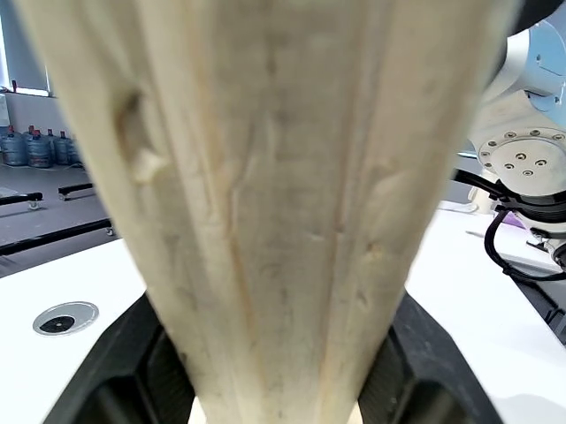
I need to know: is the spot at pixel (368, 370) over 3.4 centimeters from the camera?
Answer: Yes
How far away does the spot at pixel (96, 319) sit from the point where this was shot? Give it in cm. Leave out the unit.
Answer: 29
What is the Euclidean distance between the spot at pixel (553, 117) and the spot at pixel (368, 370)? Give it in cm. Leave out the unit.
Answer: 21
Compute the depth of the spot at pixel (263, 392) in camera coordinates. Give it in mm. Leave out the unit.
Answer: 64
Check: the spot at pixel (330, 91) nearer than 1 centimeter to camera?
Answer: No
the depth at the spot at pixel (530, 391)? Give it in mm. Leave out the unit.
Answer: 286
